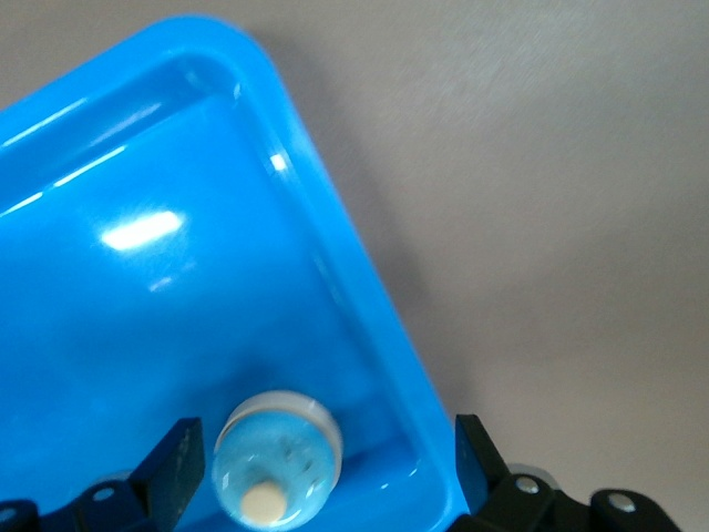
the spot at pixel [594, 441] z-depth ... 228 mm
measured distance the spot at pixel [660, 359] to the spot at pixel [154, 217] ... 264 mm
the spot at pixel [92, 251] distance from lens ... 210 mm
